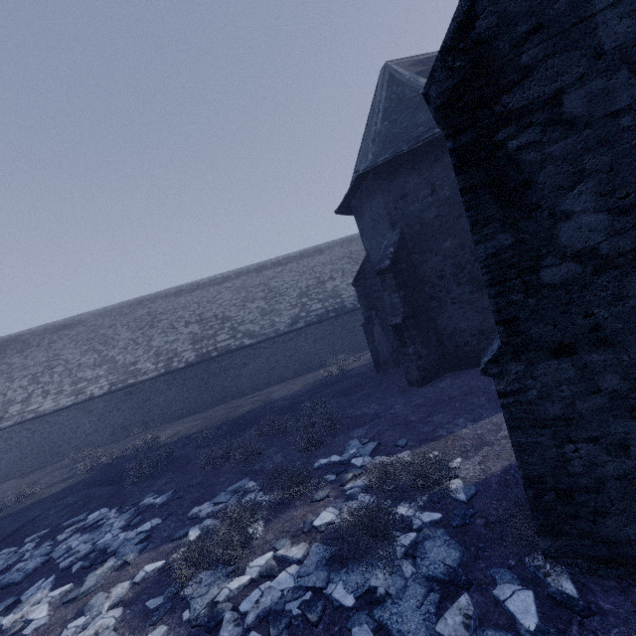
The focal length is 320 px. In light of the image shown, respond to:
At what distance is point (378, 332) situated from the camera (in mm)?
13703

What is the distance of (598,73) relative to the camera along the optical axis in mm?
2504

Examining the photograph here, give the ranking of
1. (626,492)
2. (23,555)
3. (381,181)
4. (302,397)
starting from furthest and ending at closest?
(302,397), (381,181), (23,555), (626,492)

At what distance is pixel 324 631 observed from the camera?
3424 millimetres

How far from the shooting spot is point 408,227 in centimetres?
1059

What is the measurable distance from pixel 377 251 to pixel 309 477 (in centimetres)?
883

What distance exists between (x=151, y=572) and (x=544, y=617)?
561 centimetres

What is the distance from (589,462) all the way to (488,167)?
291cm

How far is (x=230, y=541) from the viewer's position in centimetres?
499

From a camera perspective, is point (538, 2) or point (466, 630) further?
point (466, 630)

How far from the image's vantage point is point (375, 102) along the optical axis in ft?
40.8

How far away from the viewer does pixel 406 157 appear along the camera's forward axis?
404 inches

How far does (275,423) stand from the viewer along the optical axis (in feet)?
33.6

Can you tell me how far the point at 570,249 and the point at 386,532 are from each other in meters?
4.03

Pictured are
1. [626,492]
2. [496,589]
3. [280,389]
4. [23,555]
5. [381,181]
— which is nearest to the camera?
[626,492]

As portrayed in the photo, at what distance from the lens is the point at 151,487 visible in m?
9.32

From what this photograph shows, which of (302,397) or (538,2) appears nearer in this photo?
(538,2)

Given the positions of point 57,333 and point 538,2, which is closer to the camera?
point 538,2

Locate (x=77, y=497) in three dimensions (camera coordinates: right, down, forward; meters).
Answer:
(-8.10, 6.03, 10.69)

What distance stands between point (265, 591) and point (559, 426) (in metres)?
4.02

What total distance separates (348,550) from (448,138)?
198 inches

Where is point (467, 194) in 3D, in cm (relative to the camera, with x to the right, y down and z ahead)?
(144, -119, 306)

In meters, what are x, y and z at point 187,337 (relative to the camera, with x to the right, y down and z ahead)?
(-8.75, 1.30, 21.28)
